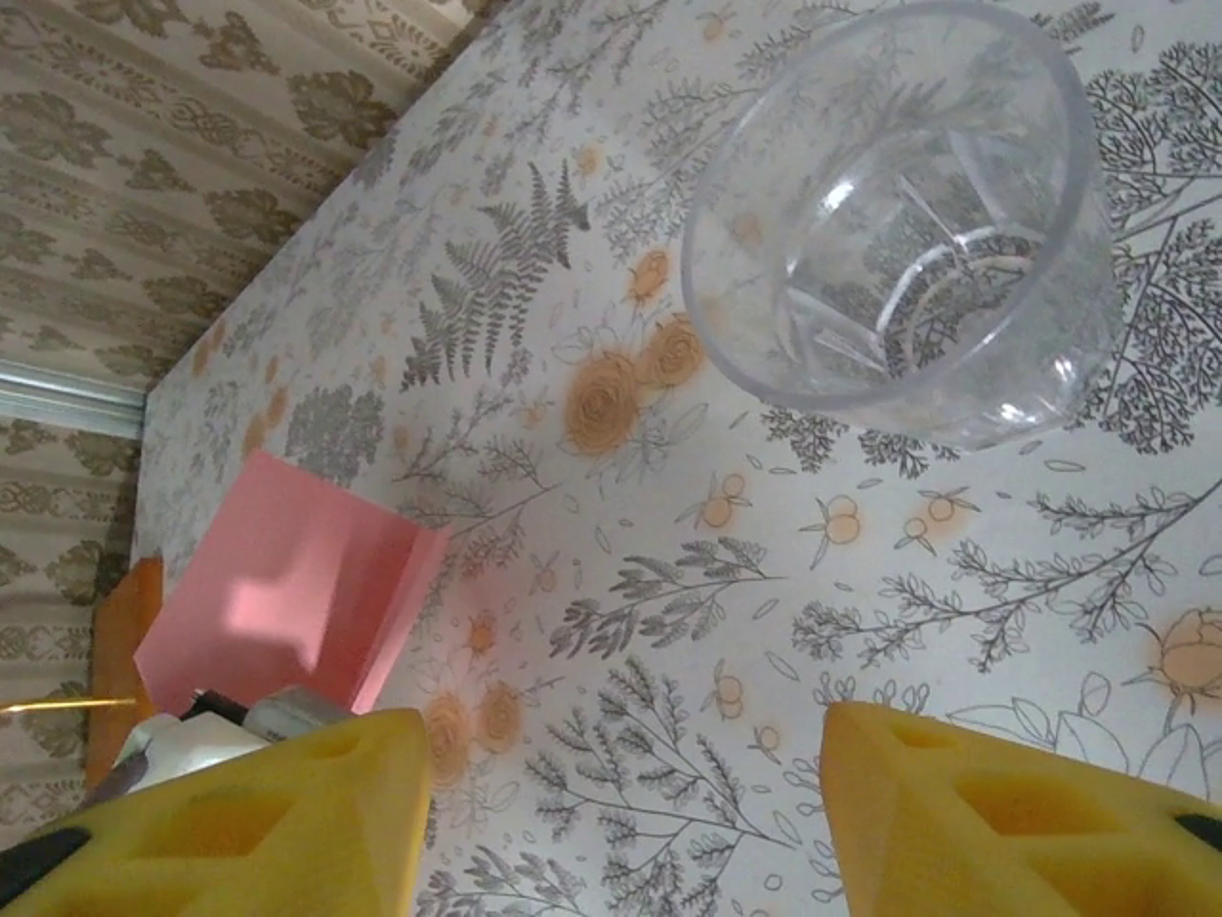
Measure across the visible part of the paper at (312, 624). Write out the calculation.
Physical span ≈ 9.8 cm
Endpoints: (189, 563), (391, 664)
Span in pixels = √((391 - 189)² + (664 - 563)²) = 226 px
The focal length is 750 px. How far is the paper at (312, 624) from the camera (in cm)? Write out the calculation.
Depth = focal length · physical span / span in pixels = 750 · 9.8 / 226 = 32.5 cm
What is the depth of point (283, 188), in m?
0.57
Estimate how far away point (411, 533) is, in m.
0.36
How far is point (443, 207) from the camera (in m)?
0.43
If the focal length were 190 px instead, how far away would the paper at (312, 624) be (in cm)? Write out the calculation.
Depth = focal length · physical span / span in pixels = 190 · 9.8 / 226 = 8.2 cm
